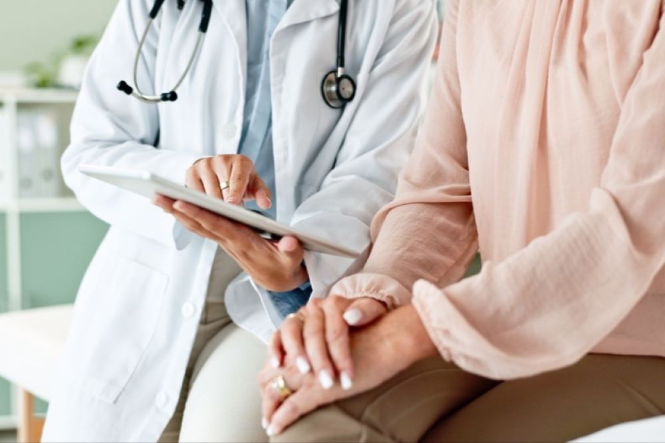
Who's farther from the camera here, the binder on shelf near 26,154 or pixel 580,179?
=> The binder on shelf near 26,154
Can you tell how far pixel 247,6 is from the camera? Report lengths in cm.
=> Around 268cm
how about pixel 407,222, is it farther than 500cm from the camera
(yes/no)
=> No
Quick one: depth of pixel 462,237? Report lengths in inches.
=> Around 91in
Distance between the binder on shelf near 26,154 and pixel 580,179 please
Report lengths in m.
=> Around 3.04m
